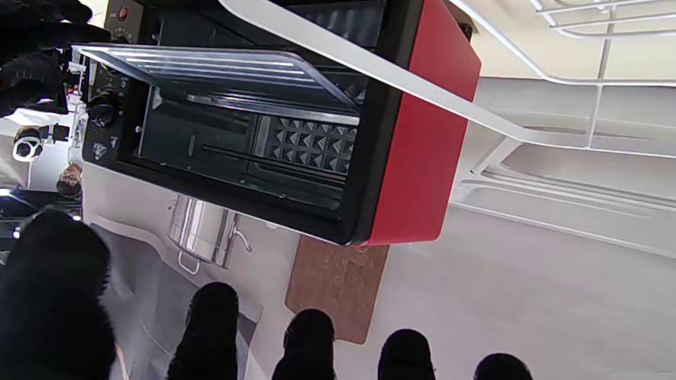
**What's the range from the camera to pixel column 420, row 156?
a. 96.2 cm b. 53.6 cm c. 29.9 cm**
c

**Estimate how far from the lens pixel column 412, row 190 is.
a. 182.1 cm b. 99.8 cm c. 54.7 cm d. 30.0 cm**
d

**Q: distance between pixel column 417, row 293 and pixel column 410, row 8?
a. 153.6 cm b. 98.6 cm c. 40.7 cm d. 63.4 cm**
c

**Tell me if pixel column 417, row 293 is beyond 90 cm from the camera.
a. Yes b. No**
b

